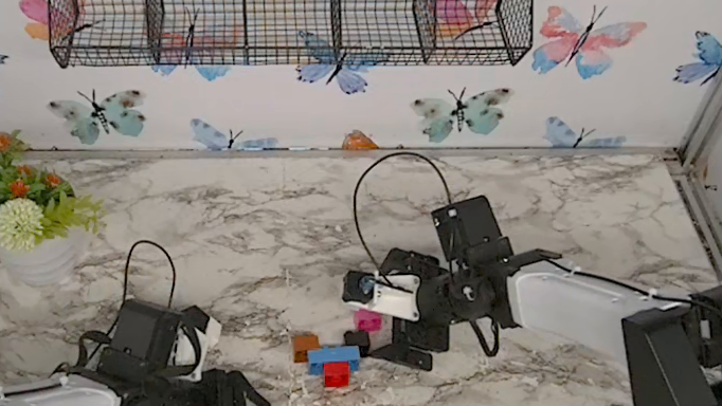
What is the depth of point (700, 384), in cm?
54.7
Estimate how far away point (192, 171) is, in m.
1.23
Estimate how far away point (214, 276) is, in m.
1.10
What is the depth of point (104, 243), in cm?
112.6
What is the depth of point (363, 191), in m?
1.19
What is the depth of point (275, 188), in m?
1.20
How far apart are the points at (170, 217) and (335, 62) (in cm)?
32.6
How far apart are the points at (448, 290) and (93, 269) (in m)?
0.50
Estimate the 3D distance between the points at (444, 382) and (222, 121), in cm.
52.6
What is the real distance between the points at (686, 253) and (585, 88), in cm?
27.5
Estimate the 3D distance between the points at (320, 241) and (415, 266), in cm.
23.1
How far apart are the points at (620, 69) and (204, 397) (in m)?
0.77
